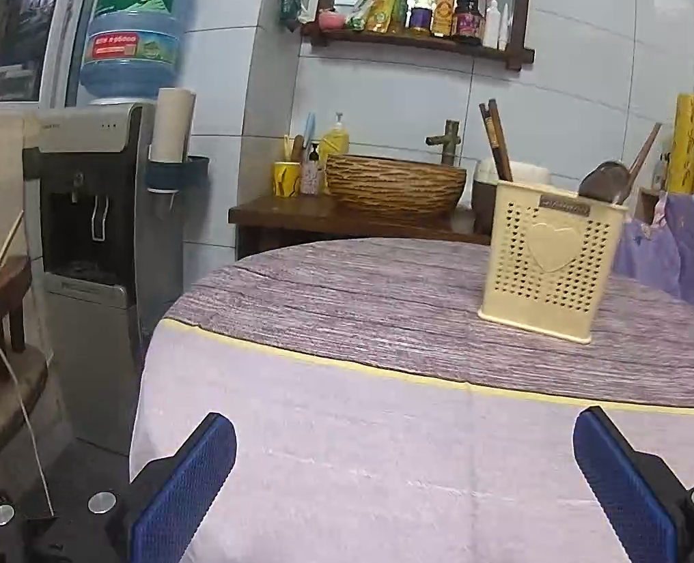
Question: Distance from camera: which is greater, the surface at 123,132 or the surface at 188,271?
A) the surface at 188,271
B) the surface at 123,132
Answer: A

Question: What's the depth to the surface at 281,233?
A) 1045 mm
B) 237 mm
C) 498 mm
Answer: A

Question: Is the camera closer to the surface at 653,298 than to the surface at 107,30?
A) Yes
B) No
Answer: A

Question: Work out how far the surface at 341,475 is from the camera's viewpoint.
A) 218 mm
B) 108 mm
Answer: A

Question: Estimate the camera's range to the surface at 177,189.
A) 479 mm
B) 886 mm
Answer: B

